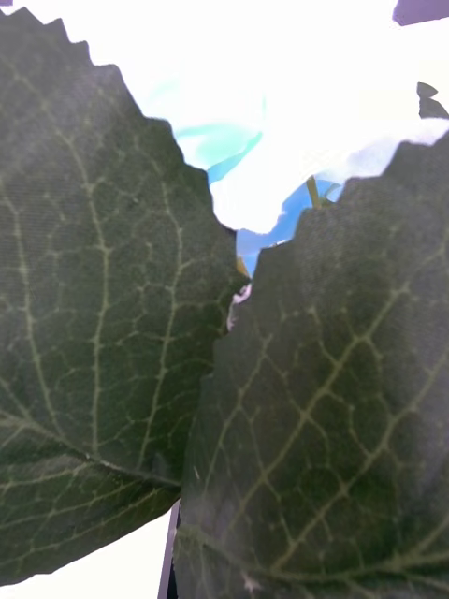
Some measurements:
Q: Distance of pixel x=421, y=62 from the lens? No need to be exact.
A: about 0.43 m
